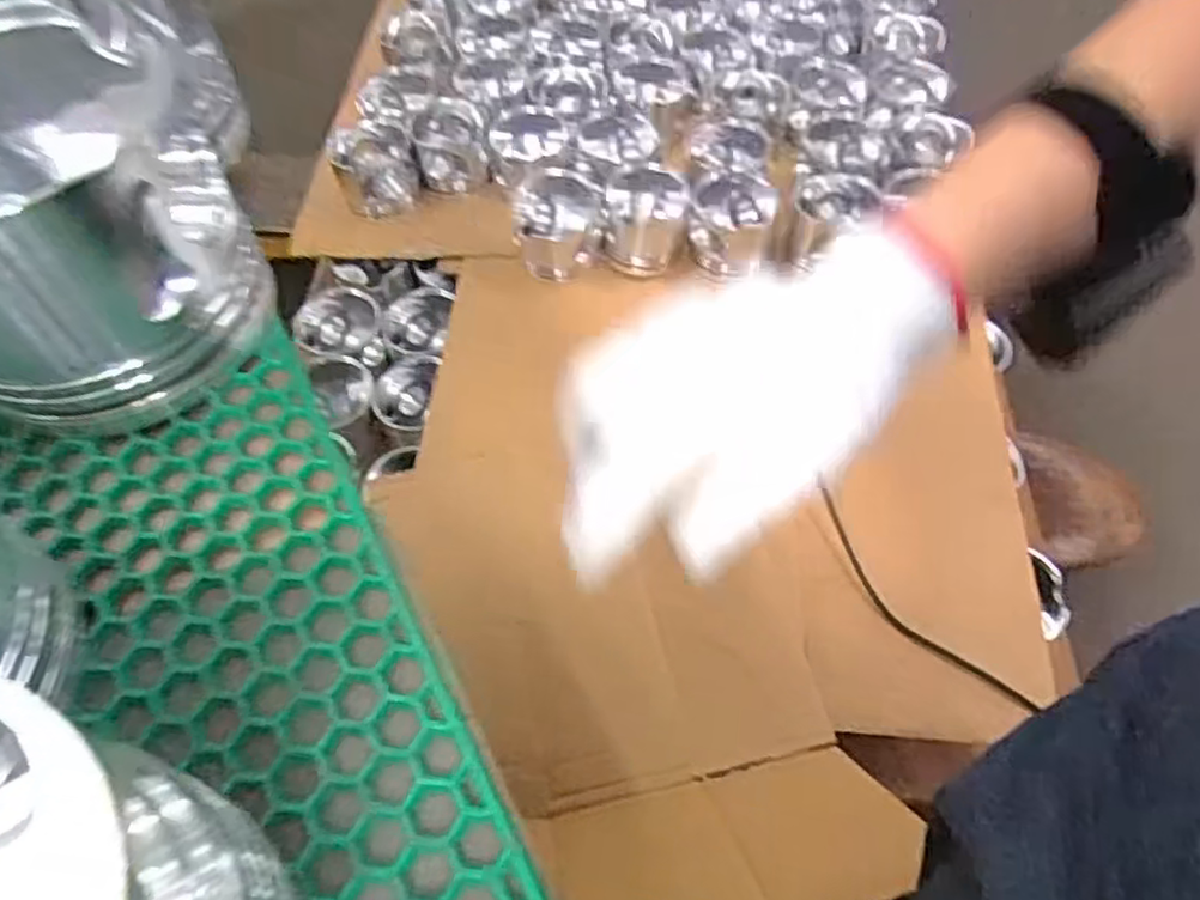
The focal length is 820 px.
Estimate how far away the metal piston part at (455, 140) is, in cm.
91.4
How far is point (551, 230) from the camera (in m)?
0.806
